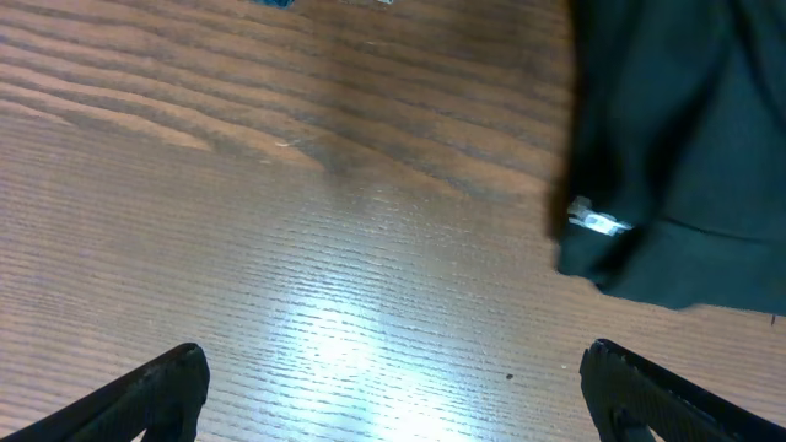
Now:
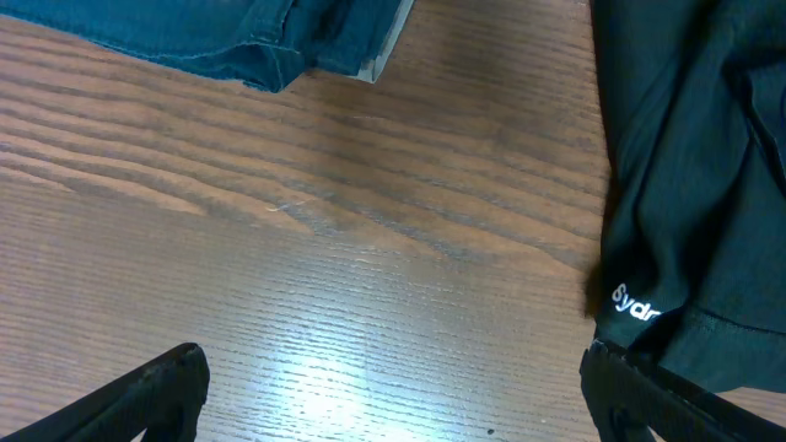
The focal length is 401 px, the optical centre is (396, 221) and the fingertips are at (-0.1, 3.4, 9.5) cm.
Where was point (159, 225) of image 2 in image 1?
[164, 161]
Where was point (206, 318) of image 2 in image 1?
[217, 259]
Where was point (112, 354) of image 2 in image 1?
[124, 294]
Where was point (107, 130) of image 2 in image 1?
[104, 58]
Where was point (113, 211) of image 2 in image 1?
[116, 147]
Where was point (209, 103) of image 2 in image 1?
[212, 28]
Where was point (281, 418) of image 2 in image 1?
[296, 360]
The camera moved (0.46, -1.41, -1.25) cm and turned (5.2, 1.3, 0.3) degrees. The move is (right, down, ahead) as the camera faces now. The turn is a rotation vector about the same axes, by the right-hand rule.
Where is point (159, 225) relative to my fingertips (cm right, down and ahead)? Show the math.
Same point in image 1: (164, 161)
Lens distortion: small
Without the rotation = (164, 161) rotated by (-5.2, -1.3, -0.3) degrees = (154, 198)
Disparity in y = 198 − 225 = -27 px
Pixels from centre = 198 − 221 = -23 px
Depth = (focal length × move down − pixels from centre × move ahead) / disparity = (401 × (-1.41) − (-23) × (-1.25)) / (-27) = (-565.41 − 28.75) / (-27) = -594.16 / (-27) = 22.0 cm
Right of the camera ≈ -13.2 cm
Down from the camera ≈ 0.2 cm
From the fingertips = (right, down, depth) − fingertips = (-13.2, 0.2, 22.0) − (-0.1, 3.4, 9.5) = (-13.1, -3.2, 12.5) cm
Would the fingertips close on that exact spot? no
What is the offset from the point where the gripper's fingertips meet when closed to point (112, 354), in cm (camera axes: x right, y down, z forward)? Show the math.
Same point in image 1: (124, 294)
Lens distortion: small
Without the rotation = (124, 294) rotated by (-5.2, -1.3, -0.3) degrees = (105, 335)
Disparity in y = 335 − 354 = -19 px
Pixels from centre = 335 − 221 = 114 px
Depth = (focal length × move down − pixels from centre × move ahead) / disparity = (401 × (-1.41) − 114 × (-1.25)) / (-19) = (-565.41 − (-142.5)) / (-19) = -422.91 / (-19) = 22.3 cm
Right of the camera ≈ -16.0 cm
Down from the camera ≈ 7.5 cm
From the fingertips = (right, down, depth) − fingertips = (-16.0, 7.5, 22.3) − (-0.1, 3.4, 9.5) = (-15.9, 4.1, 12.8) cm
Would the fingertips close on that exact spot? no
